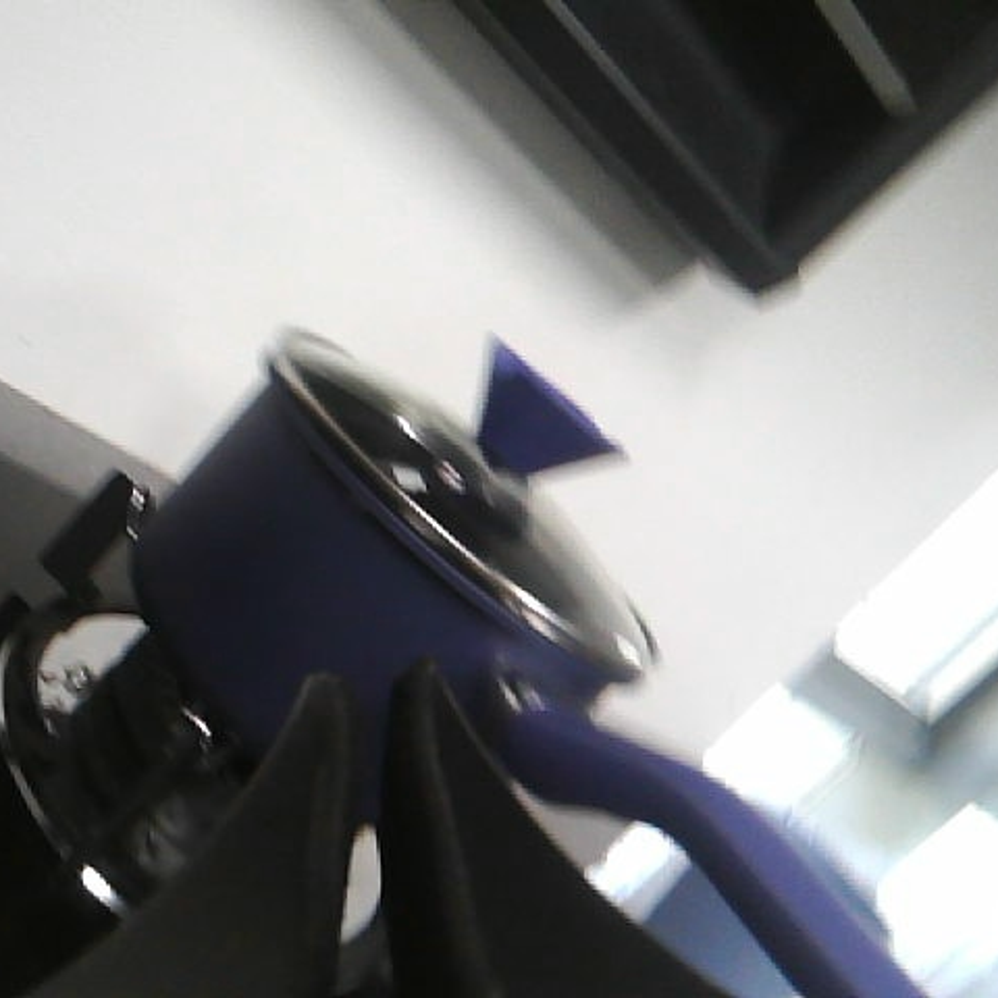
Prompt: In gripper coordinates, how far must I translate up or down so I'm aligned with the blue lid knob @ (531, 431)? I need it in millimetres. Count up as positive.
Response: -37

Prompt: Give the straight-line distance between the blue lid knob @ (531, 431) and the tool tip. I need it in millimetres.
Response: 227

